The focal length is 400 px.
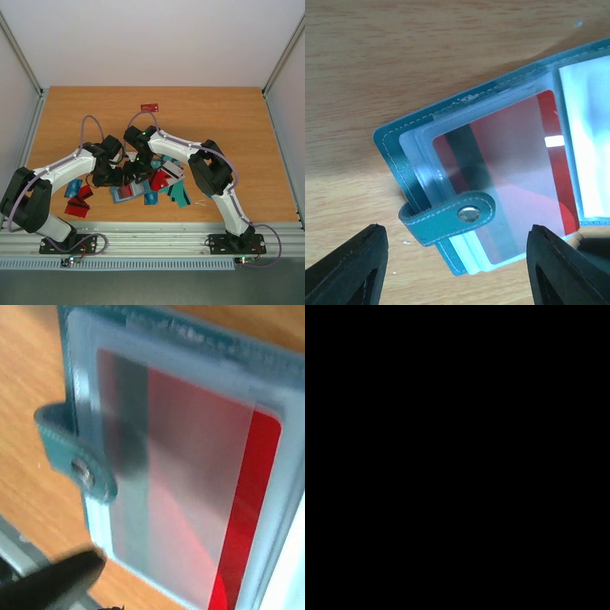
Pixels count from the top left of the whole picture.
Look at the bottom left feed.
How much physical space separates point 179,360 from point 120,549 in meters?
0.084

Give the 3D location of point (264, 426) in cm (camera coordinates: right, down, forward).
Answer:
(2.5, -0.7, 8.6)

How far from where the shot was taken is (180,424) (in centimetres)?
10.1

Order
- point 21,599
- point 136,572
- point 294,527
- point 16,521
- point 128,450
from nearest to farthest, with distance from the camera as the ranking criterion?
point 21,599, point 294,527, point 128,450, point 136,572, point 16,521

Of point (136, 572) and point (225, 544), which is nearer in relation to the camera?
point (225, 544)

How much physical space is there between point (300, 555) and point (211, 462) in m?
0.035

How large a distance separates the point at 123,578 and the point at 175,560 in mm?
68

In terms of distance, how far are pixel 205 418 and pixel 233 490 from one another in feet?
0.066

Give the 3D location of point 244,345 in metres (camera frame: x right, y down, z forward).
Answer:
(0.021, -0.026, 0.092)

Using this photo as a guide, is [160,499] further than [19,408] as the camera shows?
No

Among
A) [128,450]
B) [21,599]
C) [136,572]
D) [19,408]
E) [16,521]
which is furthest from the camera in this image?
[16,521]

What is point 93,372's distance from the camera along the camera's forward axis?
0.376 ft

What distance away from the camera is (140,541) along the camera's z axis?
5.54 inches

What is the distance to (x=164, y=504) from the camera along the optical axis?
0.122m

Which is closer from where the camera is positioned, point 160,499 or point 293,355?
point 293,355

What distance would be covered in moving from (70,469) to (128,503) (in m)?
0.022

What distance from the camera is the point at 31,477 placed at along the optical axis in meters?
0.200

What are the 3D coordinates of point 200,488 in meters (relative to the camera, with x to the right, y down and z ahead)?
(0.013, 0.008, 0.108)

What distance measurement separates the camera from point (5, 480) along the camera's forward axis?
22.0 cm

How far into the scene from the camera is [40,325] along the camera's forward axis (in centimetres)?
14.1

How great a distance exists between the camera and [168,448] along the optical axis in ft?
0.356

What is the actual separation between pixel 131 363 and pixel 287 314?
0.132 feet

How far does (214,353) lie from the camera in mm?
93
